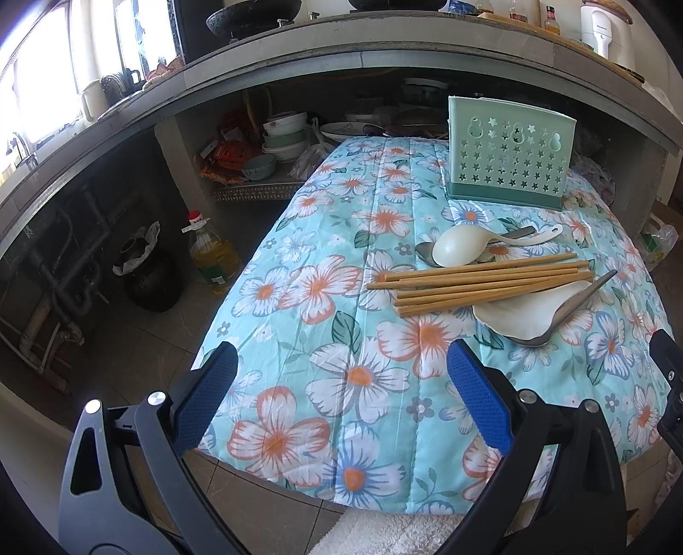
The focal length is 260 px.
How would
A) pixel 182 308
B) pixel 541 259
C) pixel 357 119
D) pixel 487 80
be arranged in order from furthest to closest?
pixel 182 308 → pixel 357 119 → pixel 487 80 → pixel 541 259

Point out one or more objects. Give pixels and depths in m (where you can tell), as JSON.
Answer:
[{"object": "white rice paddle", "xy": [517, 316], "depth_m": 0.183}, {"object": "white ladle", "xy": [465, 248], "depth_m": 0.228}, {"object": "green perforated holder", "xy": [510, 154], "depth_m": 0.261}, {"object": "metal spoon", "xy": [568, 310]}, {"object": "flower-print cloth", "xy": [342, 265], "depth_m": 0.245}]

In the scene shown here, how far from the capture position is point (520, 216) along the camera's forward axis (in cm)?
26.9

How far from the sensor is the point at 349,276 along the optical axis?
0.770ft

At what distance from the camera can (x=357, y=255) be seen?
0.253m

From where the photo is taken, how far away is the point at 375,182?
36.3cm

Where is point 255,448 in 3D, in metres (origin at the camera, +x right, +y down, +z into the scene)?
(-0.060, 0.121, 0.143)

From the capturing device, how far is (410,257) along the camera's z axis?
255 mm

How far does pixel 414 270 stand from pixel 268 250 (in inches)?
6.37

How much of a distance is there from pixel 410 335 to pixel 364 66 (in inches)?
19.72

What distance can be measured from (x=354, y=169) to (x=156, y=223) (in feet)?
2.938

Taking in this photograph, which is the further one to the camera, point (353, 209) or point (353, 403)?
point (353, 209)

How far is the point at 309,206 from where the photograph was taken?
0.326 m

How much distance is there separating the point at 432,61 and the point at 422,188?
28.2 cm

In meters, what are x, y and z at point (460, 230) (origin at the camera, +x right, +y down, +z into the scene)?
(0.116, -0.041, 0.239)

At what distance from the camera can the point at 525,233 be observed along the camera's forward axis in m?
0.253

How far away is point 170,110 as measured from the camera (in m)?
0.523

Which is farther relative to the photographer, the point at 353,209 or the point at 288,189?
the point at 288,189
